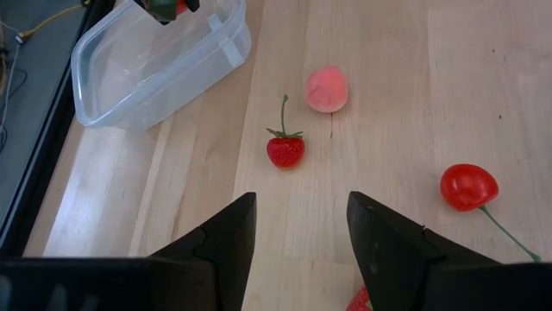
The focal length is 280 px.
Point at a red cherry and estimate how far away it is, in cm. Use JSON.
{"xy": [468, 186], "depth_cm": 14.4}
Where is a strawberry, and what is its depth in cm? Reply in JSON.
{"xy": [285, 149], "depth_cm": 19.5}
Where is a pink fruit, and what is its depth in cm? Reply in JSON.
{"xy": [328, 90], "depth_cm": 19.1}
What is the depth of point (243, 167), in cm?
22.0
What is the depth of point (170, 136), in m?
0.261
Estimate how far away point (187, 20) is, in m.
0.310
